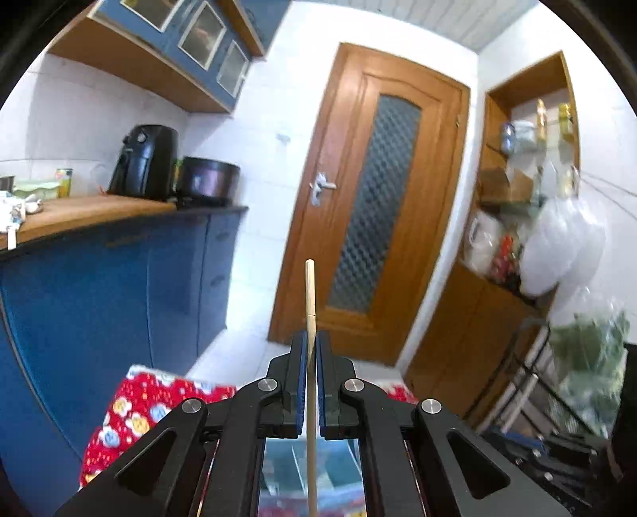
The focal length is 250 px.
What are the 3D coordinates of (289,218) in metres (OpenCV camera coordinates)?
(-0.133, -0.293, 1.317)

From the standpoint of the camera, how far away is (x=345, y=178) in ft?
4.001

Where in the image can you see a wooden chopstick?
(309,294)

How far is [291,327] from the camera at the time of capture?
1.463 metres

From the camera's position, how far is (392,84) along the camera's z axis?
104.3cm

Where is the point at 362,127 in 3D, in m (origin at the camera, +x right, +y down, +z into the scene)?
(0.262, -0.780, 1.135)

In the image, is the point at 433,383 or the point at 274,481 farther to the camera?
the point at 433,383

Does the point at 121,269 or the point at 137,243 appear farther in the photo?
the point at 137,243

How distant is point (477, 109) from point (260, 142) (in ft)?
4.447

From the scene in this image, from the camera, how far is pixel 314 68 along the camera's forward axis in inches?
41.46

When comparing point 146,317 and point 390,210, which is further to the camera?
point 390,210

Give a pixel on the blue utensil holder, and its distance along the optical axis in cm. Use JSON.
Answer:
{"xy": [280, 465], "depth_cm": 19.7}

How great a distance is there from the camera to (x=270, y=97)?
1121 millimetres

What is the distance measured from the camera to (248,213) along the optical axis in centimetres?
131.9

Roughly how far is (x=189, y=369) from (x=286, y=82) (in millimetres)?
1625

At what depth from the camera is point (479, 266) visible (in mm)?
1002

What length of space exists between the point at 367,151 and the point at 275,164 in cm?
50.3

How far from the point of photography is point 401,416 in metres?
0.067

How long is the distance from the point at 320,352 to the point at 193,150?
5.032 feet
